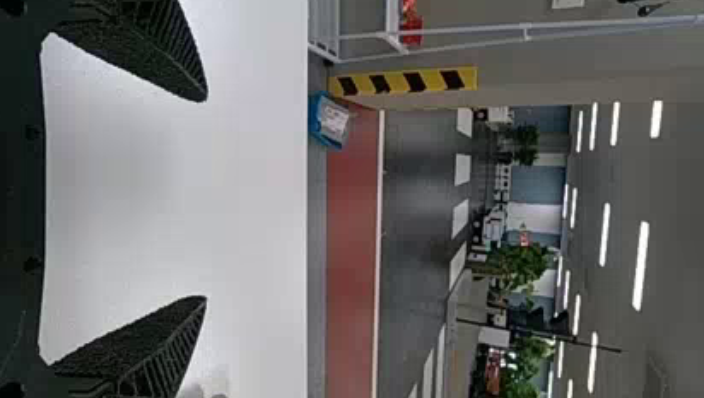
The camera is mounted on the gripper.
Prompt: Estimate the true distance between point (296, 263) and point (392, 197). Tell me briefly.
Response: Roughly 294 cm in a straight line.

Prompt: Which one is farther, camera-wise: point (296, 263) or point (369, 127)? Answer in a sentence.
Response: Point (369, 127) is deeper.

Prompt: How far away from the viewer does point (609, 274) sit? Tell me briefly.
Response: Roughly 673 cm.

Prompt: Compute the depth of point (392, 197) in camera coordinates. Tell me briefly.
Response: 331 cm.

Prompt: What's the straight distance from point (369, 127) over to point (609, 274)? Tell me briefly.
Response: 640 cm

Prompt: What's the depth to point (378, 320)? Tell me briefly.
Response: Roughly 318 cm.

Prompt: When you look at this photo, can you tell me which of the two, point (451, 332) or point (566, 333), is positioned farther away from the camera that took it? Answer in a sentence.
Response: Point (451, 332) is the more distant one.

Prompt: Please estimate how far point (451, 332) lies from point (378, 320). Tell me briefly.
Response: approx 388 cm

